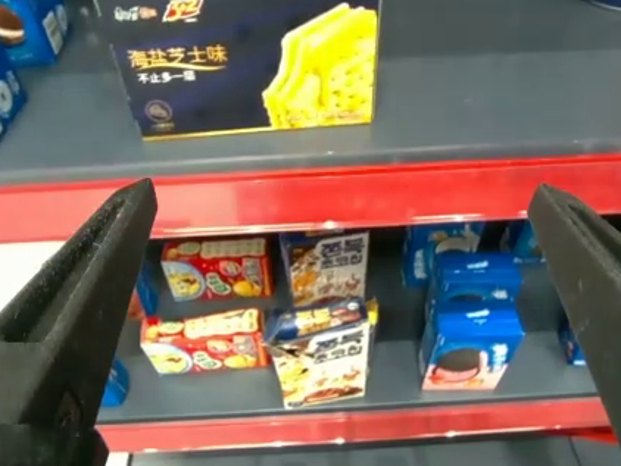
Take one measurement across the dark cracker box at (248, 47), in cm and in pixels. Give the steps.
Actual span ≈ 15.5 cm
Edges: (111, 47), (377, 47)
Span in the image = 377 - 111 = 266 px
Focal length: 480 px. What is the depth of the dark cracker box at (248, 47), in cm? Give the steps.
Depth = focal length * actual span / span in the image = 480 * 15.5 / 266 = 28.0 cm
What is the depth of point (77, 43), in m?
0.40
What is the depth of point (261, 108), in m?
0.30
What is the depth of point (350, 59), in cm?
27.9
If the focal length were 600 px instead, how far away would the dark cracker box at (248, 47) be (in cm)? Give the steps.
Depth = focal length * actual span / span in the image = 600 * 15.5 / 266 = 35.0 cm
